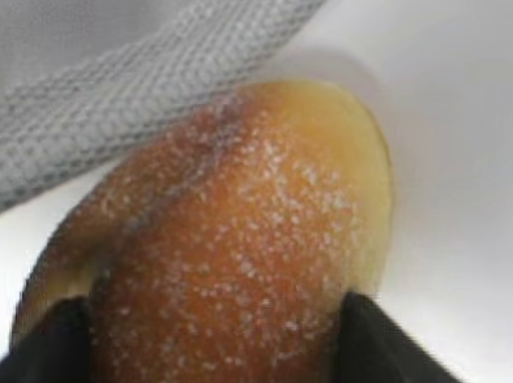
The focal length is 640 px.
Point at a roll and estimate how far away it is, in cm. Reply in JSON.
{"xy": [227, 348], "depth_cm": 10.0}
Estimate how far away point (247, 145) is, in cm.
10.9
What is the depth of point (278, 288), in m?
0.104
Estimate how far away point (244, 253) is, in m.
0.103
